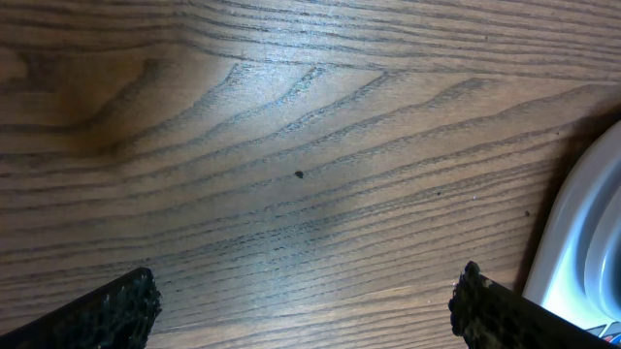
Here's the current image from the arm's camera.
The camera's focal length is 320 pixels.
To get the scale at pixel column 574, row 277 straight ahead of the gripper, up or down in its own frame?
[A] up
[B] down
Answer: [B] down
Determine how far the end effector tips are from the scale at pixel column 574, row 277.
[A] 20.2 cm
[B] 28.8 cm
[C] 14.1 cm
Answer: [A] 20.2 cm
